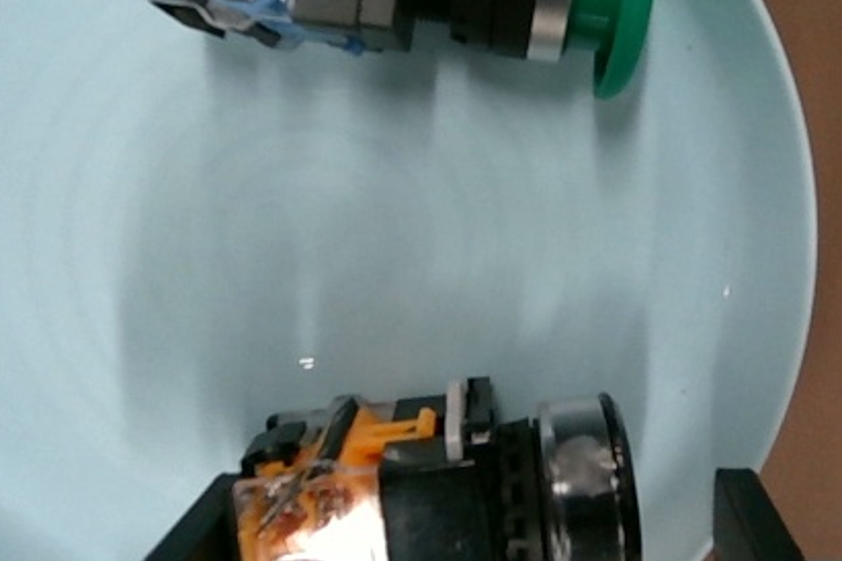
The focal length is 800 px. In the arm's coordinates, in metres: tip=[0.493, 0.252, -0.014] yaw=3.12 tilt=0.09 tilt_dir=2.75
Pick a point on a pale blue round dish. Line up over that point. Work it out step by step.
Pale blue round dish: at (23, 283)
Going straight down, the gripper lands at: (489, 488)
Error right in the image ≈ -0.085 m
Error up in the image ≈ 0.047 m
Image right, in the arm's axes = (cos(yaw), sin(yaw)) = (cos(3.12), sin(3.12)) = (-1.000, 0.022)
Image up, in the arm's axes = (-sin(yaw), cos(yaw)) = (-0.022, -1.000)
Move = error right * image right + error up * image up = -0.085 * (-1.000, 0.022) + 0.047 * (-0.022, -1.000) = (0.084, -0.049) m
Target = tip + move = (0.493, 0.252) + (0.084, -0.049) = (0.577, 0.203) m
Distance to move = sqrt(0.084^2 + (-0.049)^2) = 0.097 m
Lined up already (within 0.02 m)? 0.097 >= 0.02, so no
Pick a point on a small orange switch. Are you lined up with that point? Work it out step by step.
Small orange switch: at (433, 516)
Going straight down, the gripper lands at: (489, 488)
Error right in the image ≈ -0.009 m
Error up in the image ≈ 0.013 m, ignoring height (the point only appears below the landing spot because of the viewpoint)
Image right, in the arm's axes = (cos(yaw), sin(yaw)) = (cos(3.12), sin(3.12)) = (-1.000, 0.022)
Image up, in the arm's axes = (-sin(yaw), cos(yaw)) = (-0.022, -1.000)
Move = error right * image right + error up * image up = -0.009 * (-1.000, 0.022) + 0.013 * (-0.022, -1.000) = (0.009, -0.013) m
Target = tip + move = (0.493, 0.252) + (0.009, -0.013) = (0.502, 0.239) m
Distance to move = sqrt(0.009^2 + (-0.013)^2) = 0.016 m
Lined up (within 0.02 m)? 0.016 < 0.02, so yes
